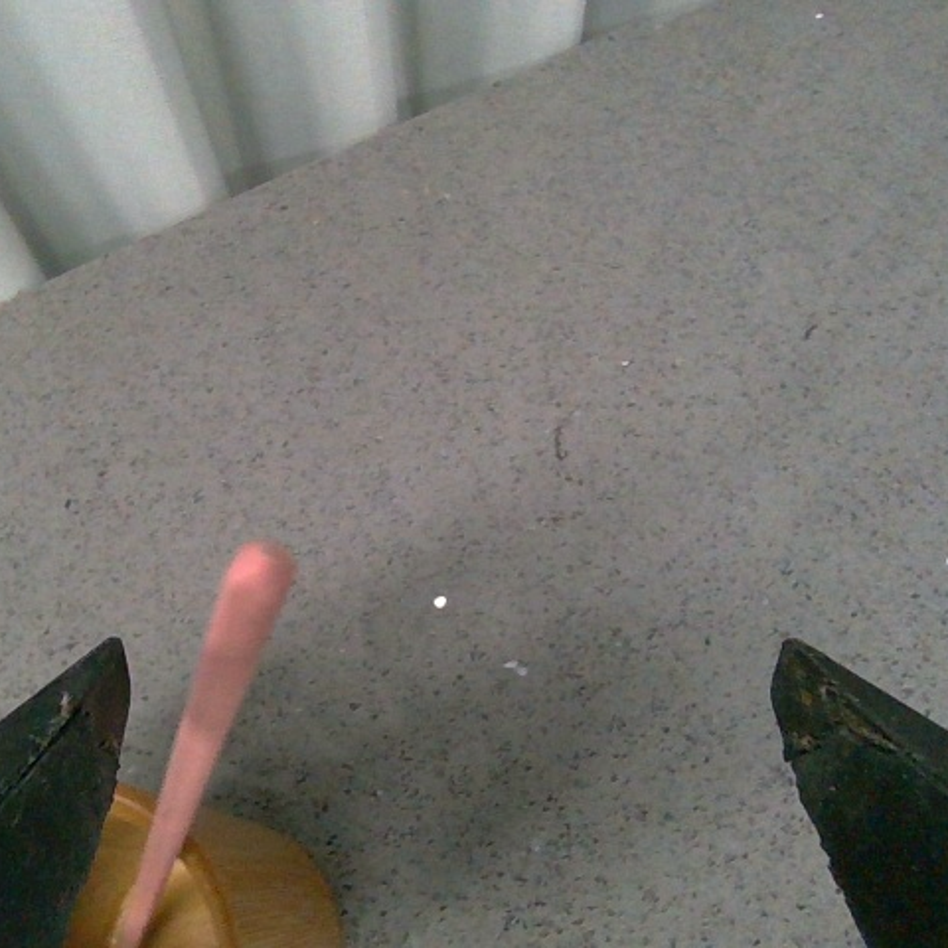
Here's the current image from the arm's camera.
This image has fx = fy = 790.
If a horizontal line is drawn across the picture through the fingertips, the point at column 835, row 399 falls above it.
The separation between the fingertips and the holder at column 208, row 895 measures 3 inches.
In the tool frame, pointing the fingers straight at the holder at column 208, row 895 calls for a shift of 2 inches left and 3 inches down.
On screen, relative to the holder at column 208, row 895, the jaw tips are higher.
